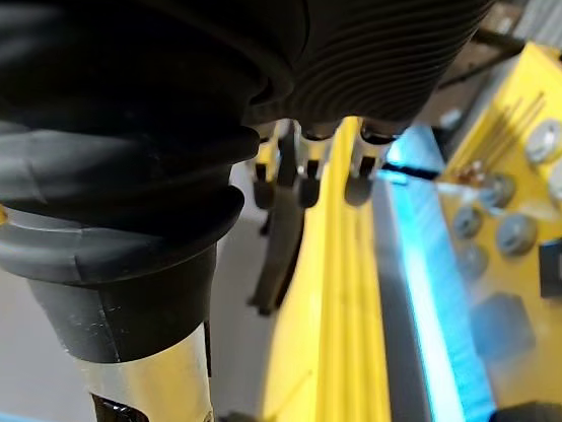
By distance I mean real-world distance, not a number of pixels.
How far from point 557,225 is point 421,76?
2.129 feet

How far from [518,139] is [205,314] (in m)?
0.823

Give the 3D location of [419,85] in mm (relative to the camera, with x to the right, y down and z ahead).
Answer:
(35, -32, 83)

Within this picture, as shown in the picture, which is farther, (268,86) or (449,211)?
(449,211)

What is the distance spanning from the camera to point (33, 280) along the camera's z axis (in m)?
0.061

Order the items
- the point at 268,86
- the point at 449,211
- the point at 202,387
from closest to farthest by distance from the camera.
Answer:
the point at 268,86
the point at 202,387
the point at 449,211

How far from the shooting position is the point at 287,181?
0.176m

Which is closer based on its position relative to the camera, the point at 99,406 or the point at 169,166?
the point at 169,166

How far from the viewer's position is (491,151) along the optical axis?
2.484 feet

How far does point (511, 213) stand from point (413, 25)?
2.398 feet

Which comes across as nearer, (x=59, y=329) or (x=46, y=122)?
(x=46, y=122)

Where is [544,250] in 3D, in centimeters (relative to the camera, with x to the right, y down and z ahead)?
(46.5, 7.0, 55.6)

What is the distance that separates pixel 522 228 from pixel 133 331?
736mm

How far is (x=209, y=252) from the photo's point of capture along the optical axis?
78 millimetres

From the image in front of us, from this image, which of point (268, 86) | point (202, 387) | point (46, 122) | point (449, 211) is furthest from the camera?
point (449, 211)

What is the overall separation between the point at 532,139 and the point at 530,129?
0.087 feet

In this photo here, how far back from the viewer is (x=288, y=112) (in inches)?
3.60

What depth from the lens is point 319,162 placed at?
6.07 inches

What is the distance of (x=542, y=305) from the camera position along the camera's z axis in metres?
0.527

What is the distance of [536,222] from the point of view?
589 mm

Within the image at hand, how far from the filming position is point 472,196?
77.4cm

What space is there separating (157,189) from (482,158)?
0.896m

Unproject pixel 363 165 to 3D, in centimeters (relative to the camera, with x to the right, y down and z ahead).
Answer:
(3.7, -2.0, 14.3)
